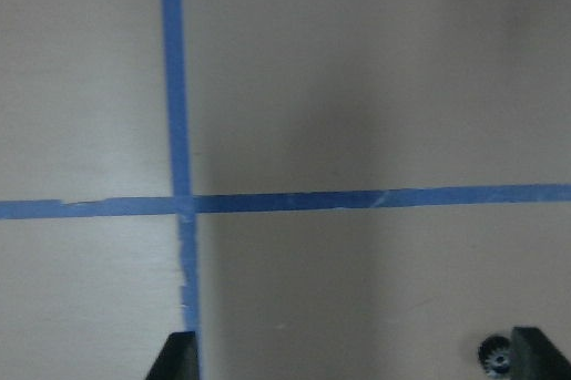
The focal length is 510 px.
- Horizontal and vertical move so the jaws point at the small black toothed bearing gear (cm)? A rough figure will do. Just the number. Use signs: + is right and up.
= [+9, -7]
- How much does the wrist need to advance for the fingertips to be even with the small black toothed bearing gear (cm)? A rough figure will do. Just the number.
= 13
